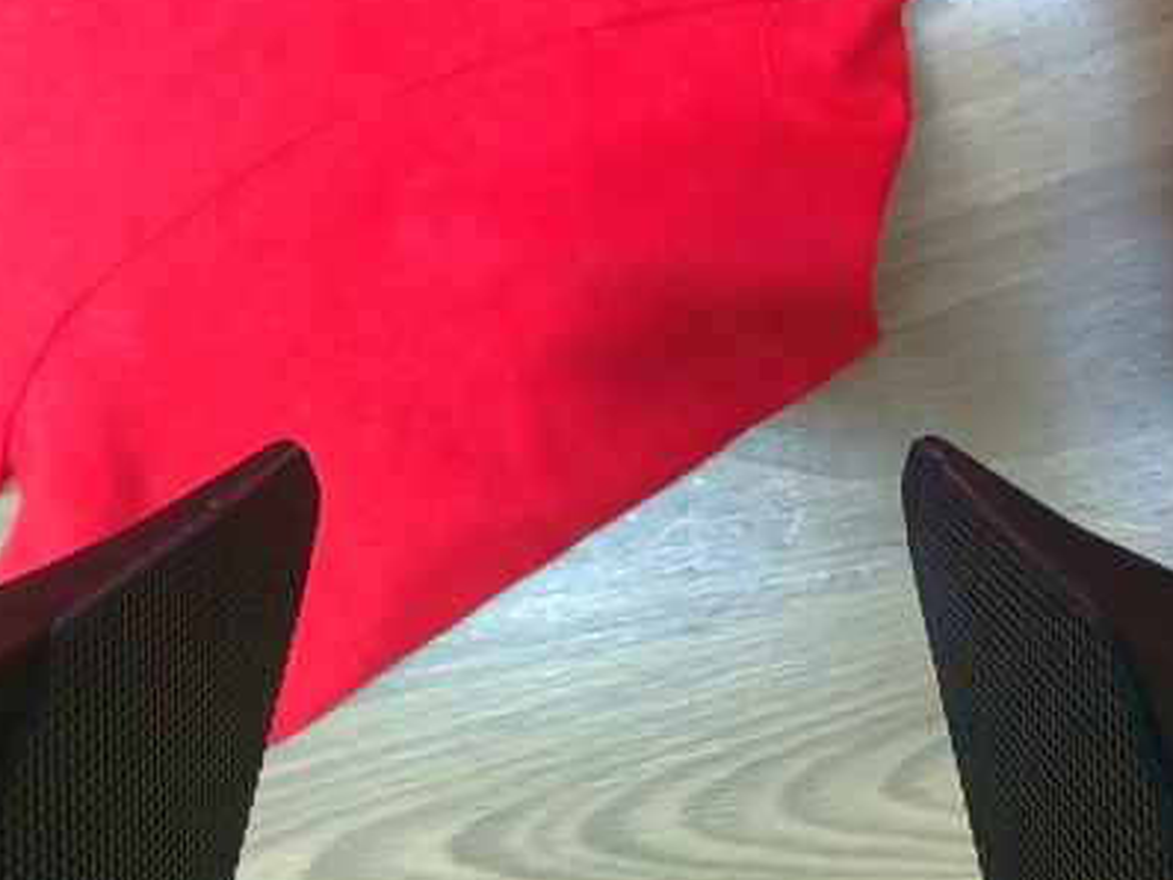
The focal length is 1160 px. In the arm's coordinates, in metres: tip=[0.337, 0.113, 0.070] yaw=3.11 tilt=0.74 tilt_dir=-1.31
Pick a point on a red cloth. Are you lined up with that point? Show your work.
Red cloth: pixel (329, 28)
Going straight down, the gripper lands at: (689, 383)
Error right in the picture ~ -0.064 m
Error up in the picture ~ 0.060 m
Picture right, in the arm's axes = (cos(yaw), sin(yaw)) = (cos(3.11), sin(3.11)) = (-1.000, 0.032)
Picture up, in the arm's axes = (-sin(yaw), cos(yaw)) = (-0.032, -1.000)
Move = error right * picture right + error up * picture up = -0.064 * (-1.000, 0.032) + 0.060 * (-0.032, -1.000) = (0.062, -0.062) m
Target = tip + move = (0.337, 0.113) + (0.062, -0.062) = (0.399, 0.051) m
Distance to move = sqrt(0.062**2 + (-0.062)**2) = 0.088 m
Lined up (within 0.02 m)? 0.088 >= 0.02, so no
